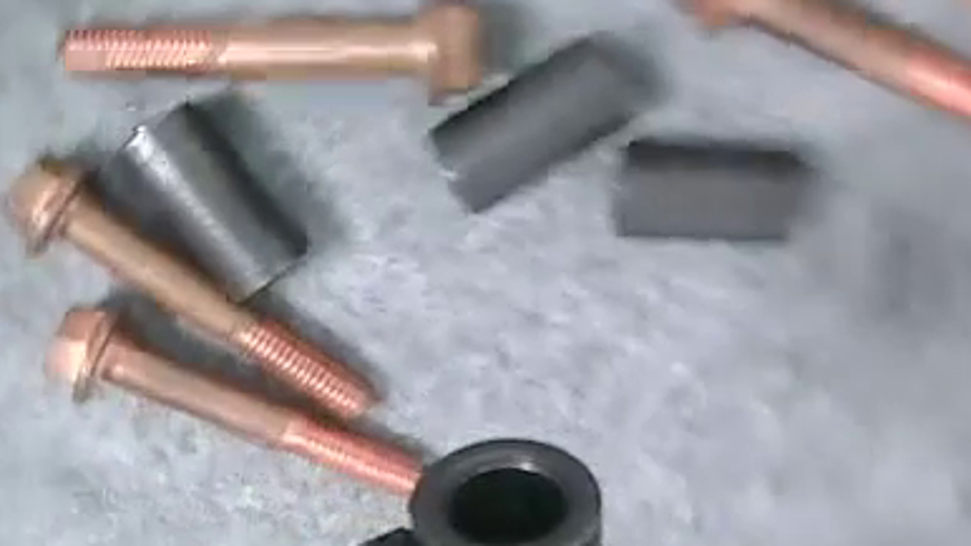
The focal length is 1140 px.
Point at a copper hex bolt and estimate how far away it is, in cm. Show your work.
Pixel: (86, 353)
Edge pixels: (50, 342), (388, 443)
Apparent size = √((388 − 50)² + (443 − 342)²) = 353 px
Physical size ≈ 6.8 cm
Distance = focal length × physical size ÷ apparent size = 1140 × 6.8 ÷ 353 = 22.0 cm
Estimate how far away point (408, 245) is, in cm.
22.6
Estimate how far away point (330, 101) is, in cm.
21.7
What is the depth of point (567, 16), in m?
0.214
